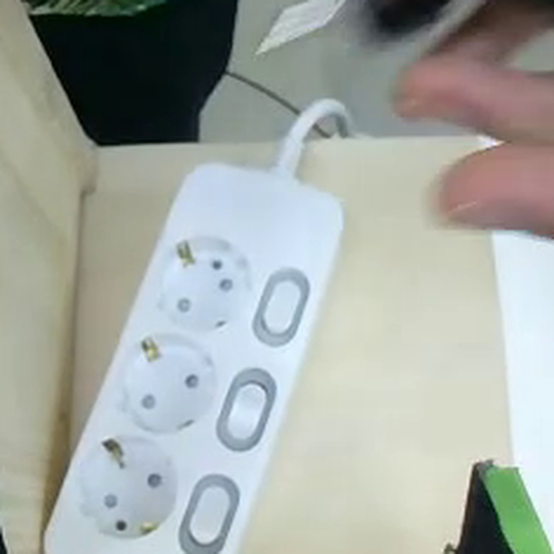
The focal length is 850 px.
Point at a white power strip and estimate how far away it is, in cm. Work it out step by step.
Position in the image: (172, 458)
Edges: (130, 318), (296, 376)
Span in pixels = sqrt((296 - 130)^2 + (376 - 318)^2) = 176 px
True span: about 6.9 cm
Depth = focal length * true span / span in pixels = 850 * 6.9 / 176 = 33.3 cm
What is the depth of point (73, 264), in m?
0.365
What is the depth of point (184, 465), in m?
0.305
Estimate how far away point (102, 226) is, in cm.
38.1
